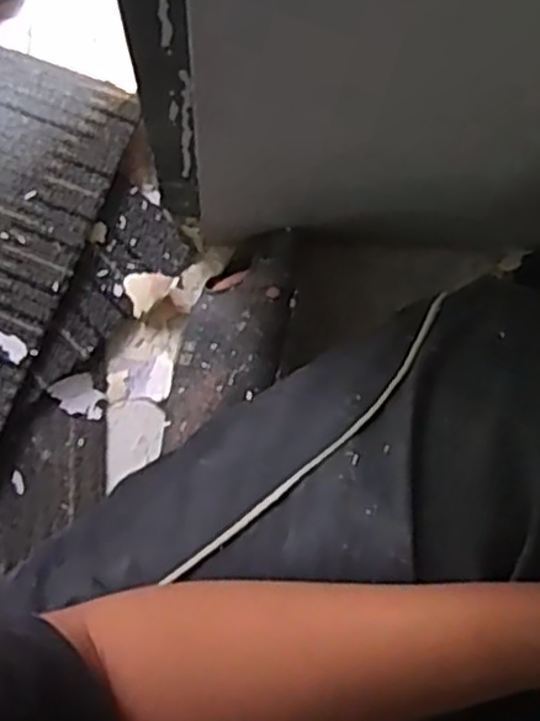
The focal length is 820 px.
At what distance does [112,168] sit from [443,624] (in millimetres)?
408

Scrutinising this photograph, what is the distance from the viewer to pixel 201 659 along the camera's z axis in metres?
0.405

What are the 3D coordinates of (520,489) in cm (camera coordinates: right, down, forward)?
(12.5, 6.3, 43.1)

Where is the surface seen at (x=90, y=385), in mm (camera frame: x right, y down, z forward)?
(-140, 19, 636)

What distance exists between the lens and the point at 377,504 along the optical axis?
436mm

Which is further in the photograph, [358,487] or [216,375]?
[216,375]

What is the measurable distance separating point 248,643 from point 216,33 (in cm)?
27.9

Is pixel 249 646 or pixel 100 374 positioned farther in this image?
pixel 100 374

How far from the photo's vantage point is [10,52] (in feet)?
2.106

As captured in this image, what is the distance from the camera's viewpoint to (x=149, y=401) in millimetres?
646

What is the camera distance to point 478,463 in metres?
0.432

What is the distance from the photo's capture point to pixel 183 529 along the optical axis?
460mm

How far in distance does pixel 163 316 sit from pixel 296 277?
0.382ft

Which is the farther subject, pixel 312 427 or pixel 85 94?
pixel 85 94

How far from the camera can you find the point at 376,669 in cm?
40.3

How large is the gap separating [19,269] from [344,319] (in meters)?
0.250

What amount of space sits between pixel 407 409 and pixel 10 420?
320mm

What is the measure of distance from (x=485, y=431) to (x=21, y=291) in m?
0.360

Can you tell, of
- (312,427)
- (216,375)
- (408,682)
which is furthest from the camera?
(216,375)

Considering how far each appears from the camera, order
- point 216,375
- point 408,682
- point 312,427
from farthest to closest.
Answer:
point 216,375 > point 312,427 > point 408,682

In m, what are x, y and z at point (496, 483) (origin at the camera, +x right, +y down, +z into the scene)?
(0.113, 0.060, 0.433)

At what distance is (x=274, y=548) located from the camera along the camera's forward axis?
0.448 meters

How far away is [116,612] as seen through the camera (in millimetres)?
415
